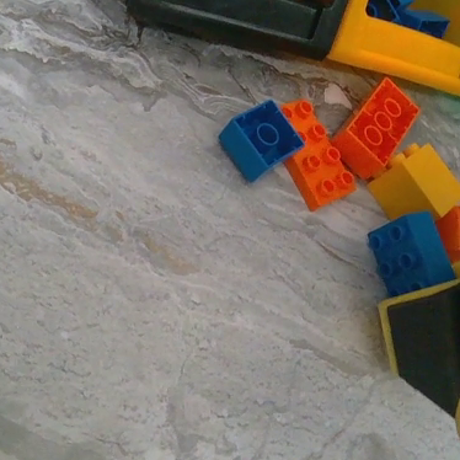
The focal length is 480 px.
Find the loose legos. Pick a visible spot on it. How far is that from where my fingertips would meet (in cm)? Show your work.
Where the fingertips would meet: at (216, 403), depth ~ 9.3 cm
Loose legos: at (376, 128), depth ~ 29.1 cm
Ahead = object depth - fingertip depth = 29.1 - 9.3 = 19.8 cm
Right of the fingertips ~ 10.0 cm
Down from the fingertips ~ -9.2 cm
Distance = sqrt(ahead**2 + right**2 + down**2) = sqrt(19.8**2 + 10.0**2 + (-9.2)**2) = 24.0 cm
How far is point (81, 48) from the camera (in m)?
0.25
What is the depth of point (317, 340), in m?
0.24
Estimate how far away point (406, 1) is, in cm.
32.8
